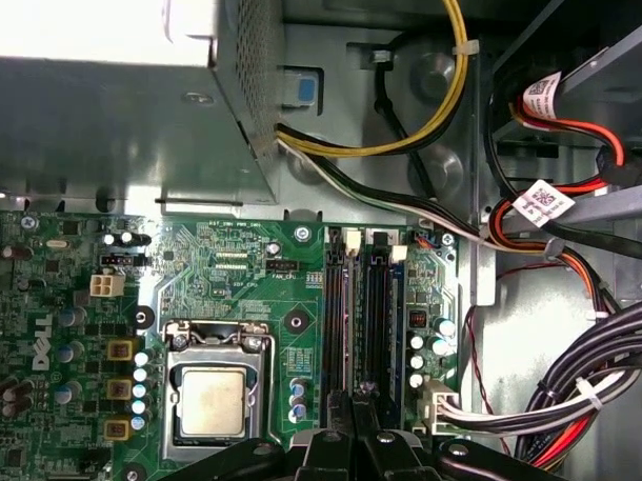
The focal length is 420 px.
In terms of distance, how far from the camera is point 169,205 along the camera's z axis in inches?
8.21

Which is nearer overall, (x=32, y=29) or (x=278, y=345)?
(x=32, y=29)

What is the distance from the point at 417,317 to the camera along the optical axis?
200mm

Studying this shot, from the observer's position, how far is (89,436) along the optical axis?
0.196 m

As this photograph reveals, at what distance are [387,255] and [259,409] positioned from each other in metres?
0.095

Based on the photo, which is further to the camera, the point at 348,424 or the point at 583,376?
the point at 583,376

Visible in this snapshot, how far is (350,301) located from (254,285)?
0.048 metres

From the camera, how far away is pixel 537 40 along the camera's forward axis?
0.585 ft

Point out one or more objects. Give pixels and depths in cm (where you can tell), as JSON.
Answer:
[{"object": "slot strips", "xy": [336, 315], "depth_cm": 20.1}, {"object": "white connector", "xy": [433, 403], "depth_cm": 18.2}, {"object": "CPU socket", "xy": [213, 392], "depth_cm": 19.4}, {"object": "yellow cable", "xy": [459, 75]}, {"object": "power supply", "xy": [117, 104], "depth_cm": 8.4}]

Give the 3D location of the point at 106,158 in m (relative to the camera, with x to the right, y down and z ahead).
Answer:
(-0.066, -0.025, 0.129)

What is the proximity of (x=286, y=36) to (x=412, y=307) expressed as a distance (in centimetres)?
15.7

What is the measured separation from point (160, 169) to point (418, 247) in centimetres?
12.5

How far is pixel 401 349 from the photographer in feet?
0.625

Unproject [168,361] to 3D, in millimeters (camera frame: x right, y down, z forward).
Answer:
(-71, 57, 195)

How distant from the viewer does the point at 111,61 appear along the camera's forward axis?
6.6cm

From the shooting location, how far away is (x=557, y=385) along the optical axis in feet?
0.527

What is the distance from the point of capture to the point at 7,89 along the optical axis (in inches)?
3.09
